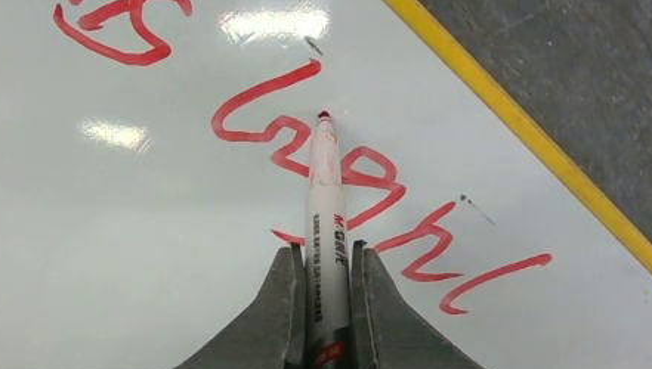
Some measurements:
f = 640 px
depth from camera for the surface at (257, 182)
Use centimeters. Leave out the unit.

19.8

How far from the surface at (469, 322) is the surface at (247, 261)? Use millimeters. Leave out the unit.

77

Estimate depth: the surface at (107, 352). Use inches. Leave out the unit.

9.5

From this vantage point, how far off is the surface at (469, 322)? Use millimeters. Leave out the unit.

214

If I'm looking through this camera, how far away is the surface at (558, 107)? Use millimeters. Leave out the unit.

423

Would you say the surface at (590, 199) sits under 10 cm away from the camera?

No.

